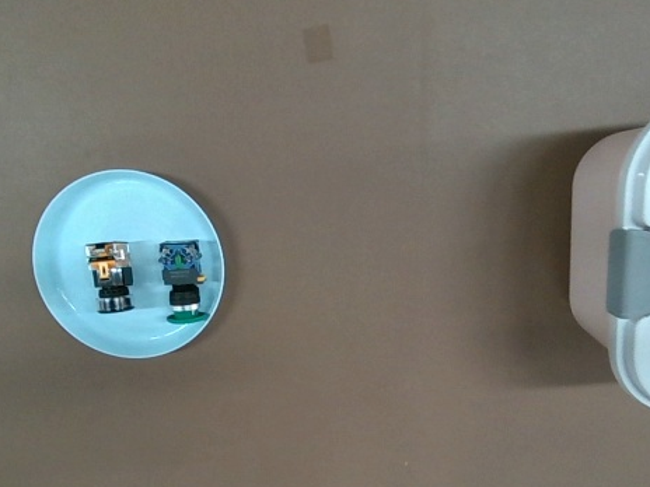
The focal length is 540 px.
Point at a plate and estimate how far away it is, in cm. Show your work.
Location: (133, 206)
Endpoints: (34, 263), (223, 263)
Apparent size = 223 - 34 = 189 px
True size ≈ 18.3 cm
Depth = focal length · true size / apparent size = 540 · 18.3 / 189 = 52.3 cm
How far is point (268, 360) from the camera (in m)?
0.563
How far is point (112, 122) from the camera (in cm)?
50.1
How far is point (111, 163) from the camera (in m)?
0.512
